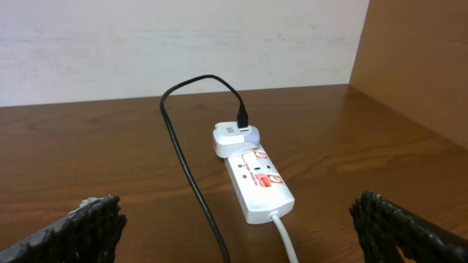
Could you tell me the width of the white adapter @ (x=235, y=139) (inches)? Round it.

3 inches

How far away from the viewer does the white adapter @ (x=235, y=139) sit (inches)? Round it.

14 inches

